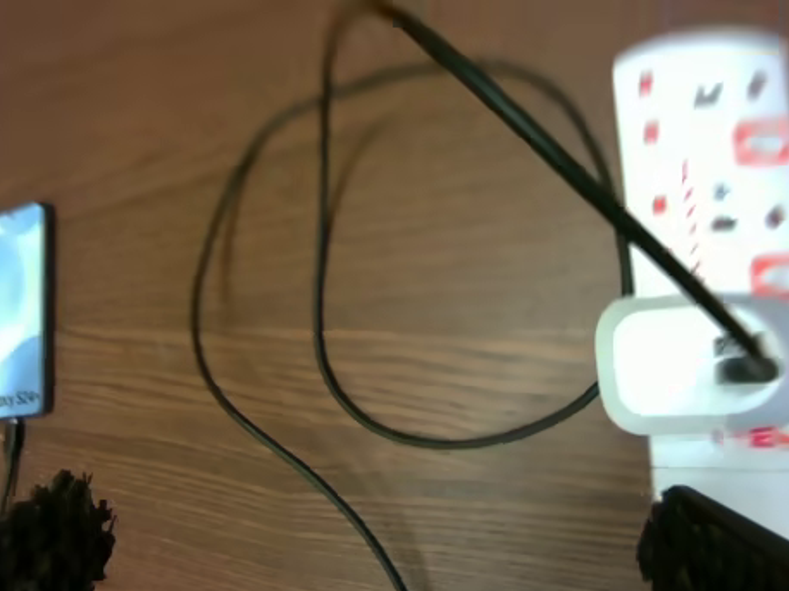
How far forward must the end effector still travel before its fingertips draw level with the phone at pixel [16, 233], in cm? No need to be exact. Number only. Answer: 34
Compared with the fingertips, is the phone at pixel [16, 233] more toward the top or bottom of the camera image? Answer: top
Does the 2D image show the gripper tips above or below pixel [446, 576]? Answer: above
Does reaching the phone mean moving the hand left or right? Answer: left
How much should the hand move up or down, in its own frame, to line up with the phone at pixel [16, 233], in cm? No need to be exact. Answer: down by 5
